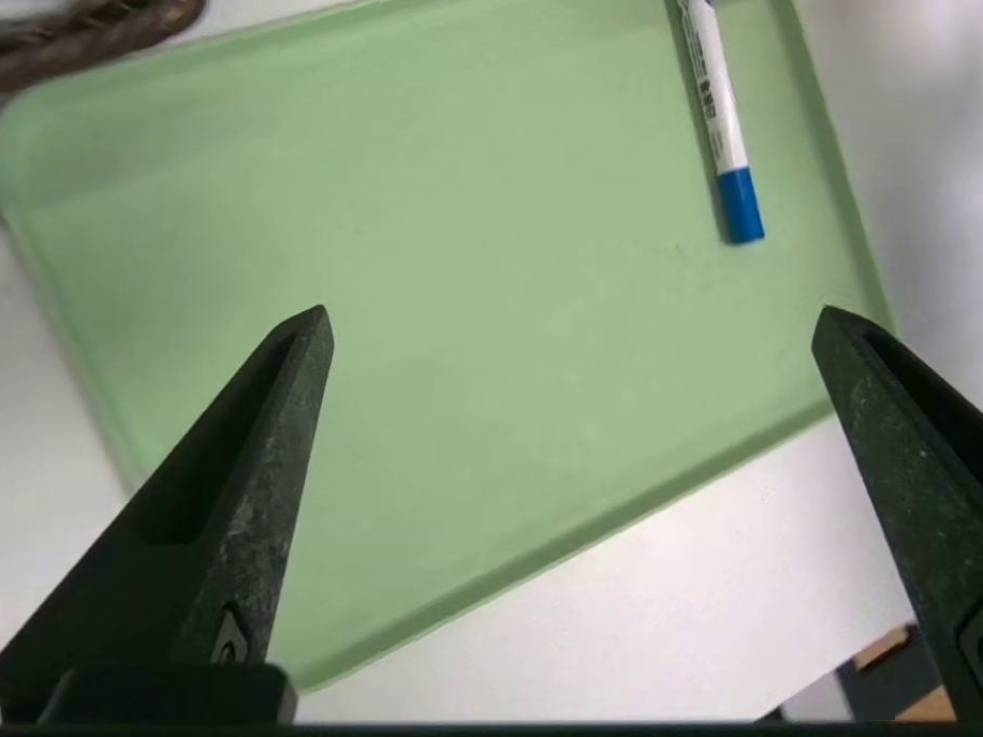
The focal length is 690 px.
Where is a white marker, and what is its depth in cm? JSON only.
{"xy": [724, 137], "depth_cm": 35.0}
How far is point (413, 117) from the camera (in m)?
0.316
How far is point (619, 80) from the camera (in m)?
0.346
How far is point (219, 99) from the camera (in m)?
0.291
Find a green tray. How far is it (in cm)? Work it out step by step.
Location: (410, 159)
Endpoints: (99, 422), (818, 88)
Size in the image = √((818 − 99)² + (422 − 88)²) = 793 px
Physical size ≈ 39.0 cm
Distance from the camera = focal length × physical size / size in the image = 690 × 39.0 / 793 = 33.9 cm
